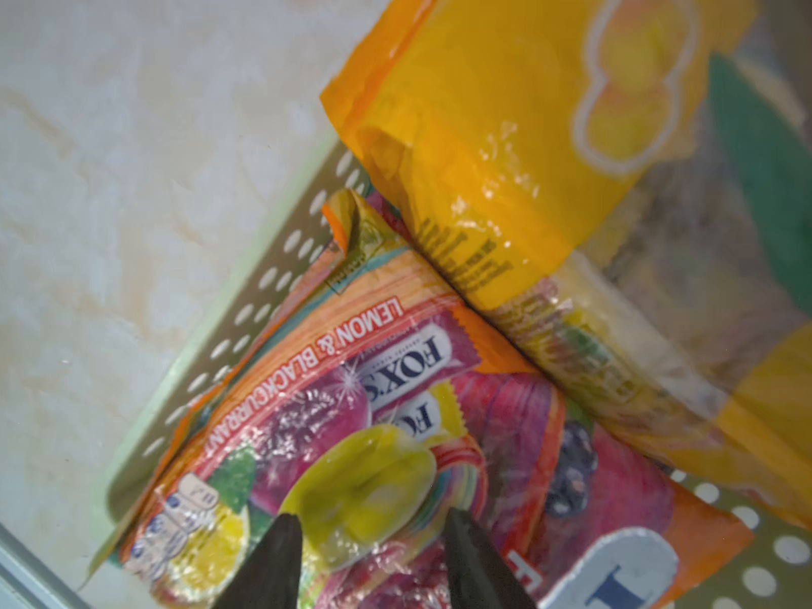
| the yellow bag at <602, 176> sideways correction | 4.6 centimetres to the right |
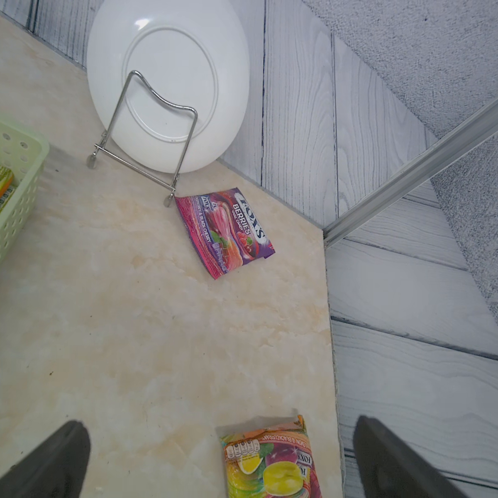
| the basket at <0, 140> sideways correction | 21.7 centimetres to the left |
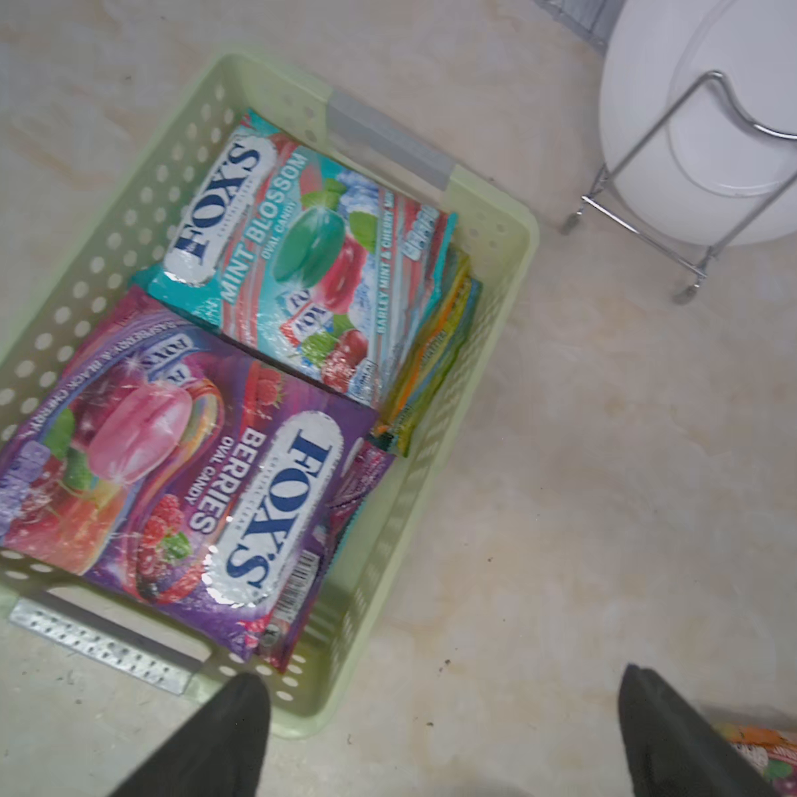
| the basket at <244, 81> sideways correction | 12.8 centimetres to the left |
